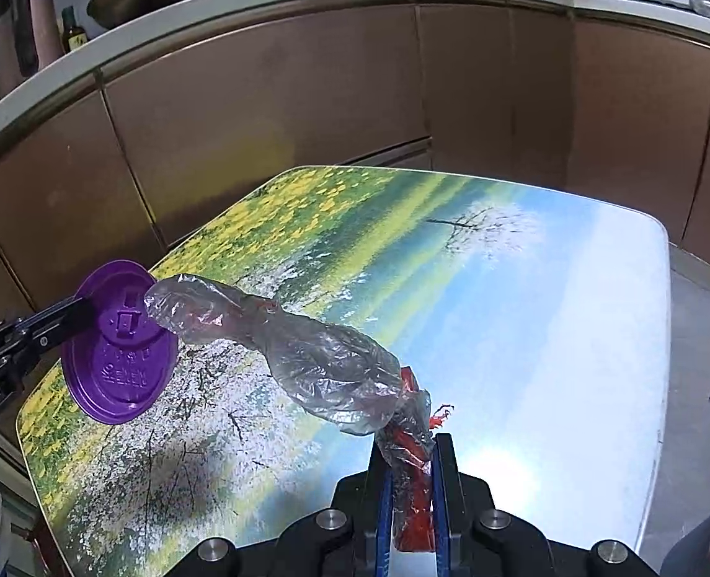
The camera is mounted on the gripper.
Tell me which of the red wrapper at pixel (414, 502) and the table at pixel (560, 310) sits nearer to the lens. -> The red wrapper
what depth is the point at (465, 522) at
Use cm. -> 6.8 cm
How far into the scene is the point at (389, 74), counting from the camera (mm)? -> 665 mm
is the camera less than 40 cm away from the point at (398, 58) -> No
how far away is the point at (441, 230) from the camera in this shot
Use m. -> 0.389 m
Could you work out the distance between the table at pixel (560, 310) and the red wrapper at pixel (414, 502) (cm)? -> 22.5 cm
